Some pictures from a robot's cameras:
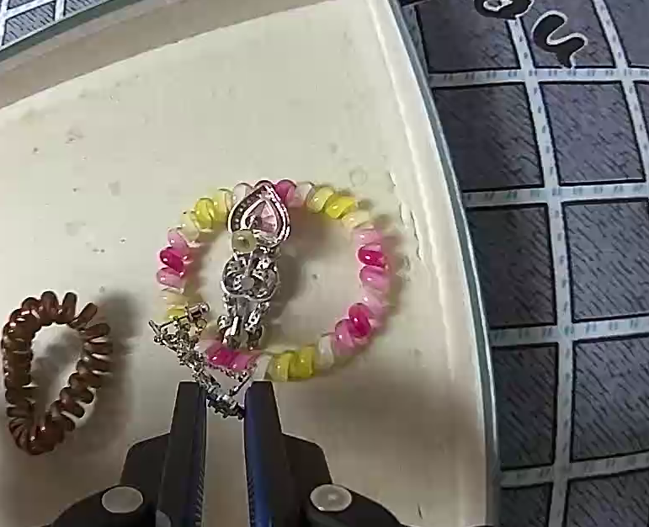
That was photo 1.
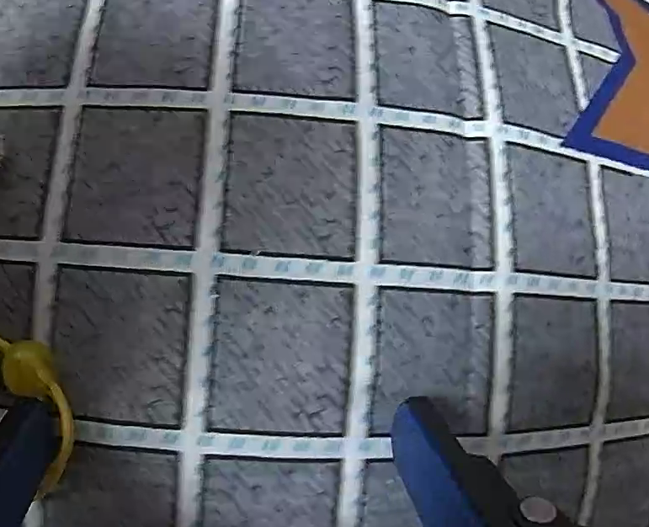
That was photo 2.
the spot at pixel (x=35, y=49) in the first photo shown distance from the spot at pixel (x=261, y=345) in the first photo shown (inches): 5.7
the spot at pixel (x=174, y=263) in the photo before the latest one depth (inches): 6.4
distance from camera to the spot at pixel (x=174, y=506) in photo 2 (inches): 4.5
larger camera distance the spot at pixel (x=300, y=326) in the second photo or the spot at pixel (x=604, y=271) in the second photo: spot at pixel (x=604, y=271) in the second photo
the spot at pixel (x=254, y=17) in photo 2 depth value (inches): 5.4
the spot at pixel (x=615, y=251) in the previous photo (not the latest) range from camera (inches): 5.9
